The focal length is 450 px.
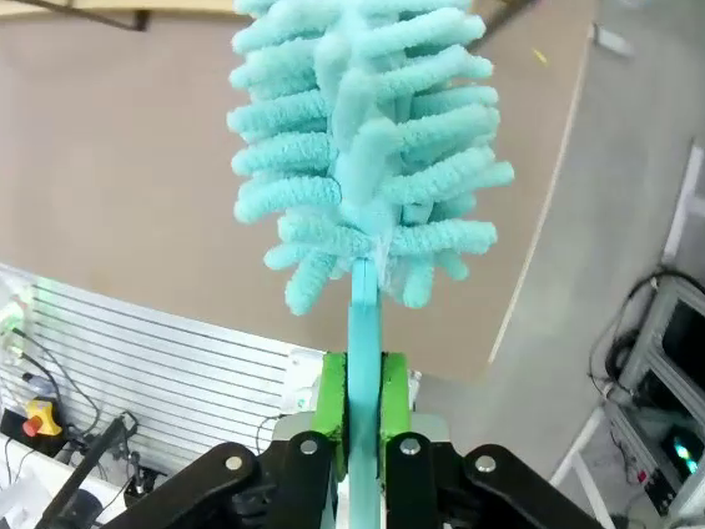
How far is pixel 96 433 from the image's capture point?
2.926ft

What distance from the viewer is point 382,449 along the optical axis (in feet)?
0.363

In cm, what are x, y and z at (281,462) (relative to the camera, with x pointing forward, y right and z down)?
(10.0, -1.7, 4.7)

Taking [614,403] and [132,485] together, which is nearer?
[132,485]

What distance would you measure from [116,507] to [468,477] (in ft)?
3.497

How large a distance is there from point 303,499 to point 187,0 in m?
0.418

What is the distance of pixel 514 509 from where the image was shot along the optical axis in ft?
0.274

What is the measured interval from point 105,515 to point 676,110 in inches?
82.22

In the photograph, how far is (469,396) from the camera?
5.206 ft

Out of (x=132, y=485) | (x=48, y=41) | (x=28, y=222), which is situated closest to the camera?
(x=48, y=41)

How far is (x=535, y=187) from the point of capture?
1.747 ft

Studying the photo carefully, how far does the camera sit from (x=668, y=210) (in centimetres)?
131.8

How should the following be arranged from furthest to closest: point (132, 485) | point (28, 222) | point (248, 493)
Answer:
point (132, 485), point (28, 222), point (248, 493)

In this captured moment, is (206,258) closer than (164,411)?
Yes

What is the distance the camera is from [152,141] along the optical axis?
0.549 meters

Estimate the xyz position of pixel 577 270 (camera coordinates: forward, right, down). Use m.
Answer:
(1.413, 0.767, 0.016)

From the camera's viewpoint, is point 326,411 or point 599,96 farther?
point 599,96

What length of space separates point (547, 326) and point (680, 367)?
0.550 meters

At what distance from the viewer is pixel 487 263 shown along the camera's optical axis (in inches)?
22.42

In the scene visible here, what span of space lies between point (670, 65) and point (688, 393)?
1.082m

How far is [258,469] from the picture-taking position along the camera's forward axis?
0.317 ft

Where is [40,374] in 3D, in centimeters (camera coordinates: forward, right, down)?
(85.1, -72.5, 25.2)

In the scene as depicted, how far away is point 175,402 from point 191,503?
860 millimetres
